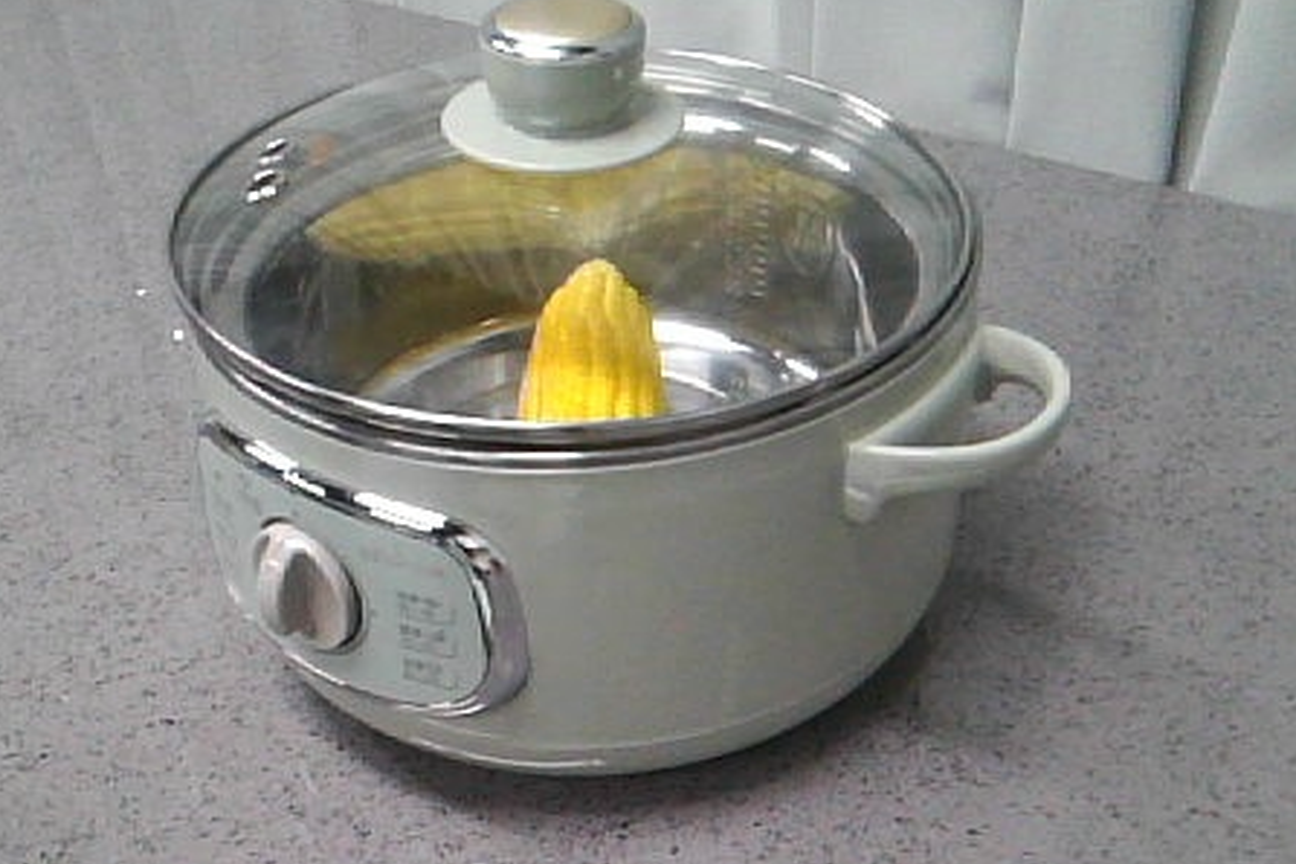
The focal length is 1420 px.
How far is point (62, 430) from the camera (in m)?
0.620
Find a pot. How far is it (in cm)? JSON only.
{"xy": [650, 590], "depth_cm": 37.4}
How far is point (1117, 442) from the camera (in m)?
0.564
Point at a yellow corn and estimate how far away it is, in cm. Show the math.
Location: (592, 349)
Endpoints: (533, 344), (657, 336)
Apparent span = sqrt((657 - 533)^2 + (344 - 336)^2) = 124 px
Real span: about 4.2 cm
Depth = focal length * real span / apparent span = 1420 * 4.2 / 124 = 48.1 cm
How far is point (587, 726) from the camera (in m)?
0.406
